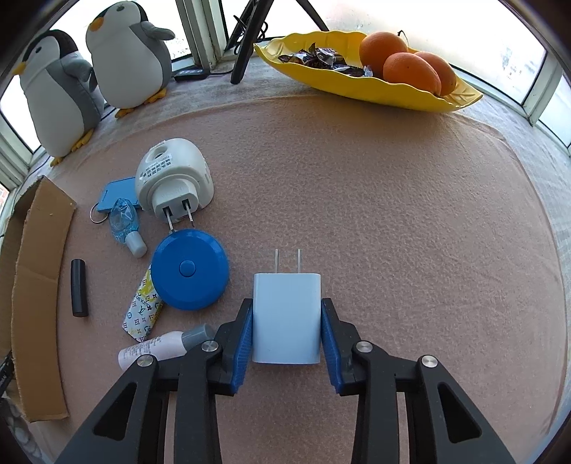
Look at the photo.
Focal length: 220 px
Q1. How far is point (344,301) from me, looking through this camera? Use centimeters.
A1. about 12.4cm

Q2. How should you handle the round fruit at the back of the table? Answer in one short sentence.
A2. Grip the fruit gently so that you don't bruise or squash it.

Q3. What distance separates the patterned white-and-yellow tube @ (142,311) from the camera? Use centimeters.
A3. about 11.7cm

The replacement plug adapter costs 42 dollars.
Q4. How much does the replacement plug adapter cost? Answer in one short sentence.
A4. The replacement plug adapter costs 42 dollars.

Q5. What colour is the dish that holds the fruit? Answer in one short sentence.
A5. The dish is yellow.

Q6. Of point (236,222) and the white rectangular plastic wall charger @ (287,317), which has the smaller depth?
A6. the white rectangular plastic wall charger @ (287,317)

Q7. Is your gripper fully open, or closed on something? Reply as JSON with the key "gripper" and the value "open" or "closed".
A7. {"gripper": "closed"}

